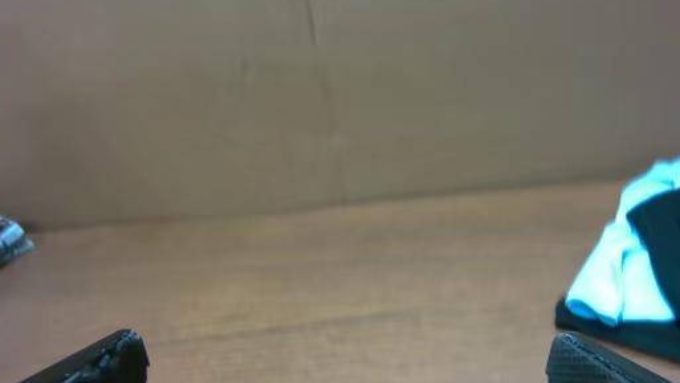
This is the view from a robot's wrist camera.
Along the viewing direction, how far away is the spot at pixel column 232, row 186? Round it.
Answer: 68 cm.
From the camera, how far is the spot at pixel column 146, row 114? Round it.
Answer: 64 cm.
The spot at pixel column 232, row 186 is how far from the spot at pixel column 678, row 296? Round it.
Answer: 56 cm.
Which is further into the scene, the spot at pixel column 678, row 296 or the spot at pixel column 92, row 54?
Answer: The spot at pixel column 92, row 54.
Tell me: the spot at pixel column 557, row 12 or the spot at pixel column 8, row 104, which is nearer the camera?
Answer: The spot at pixel column 557, row 12.
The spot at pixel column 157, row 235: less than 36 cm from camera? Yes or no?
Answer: No.
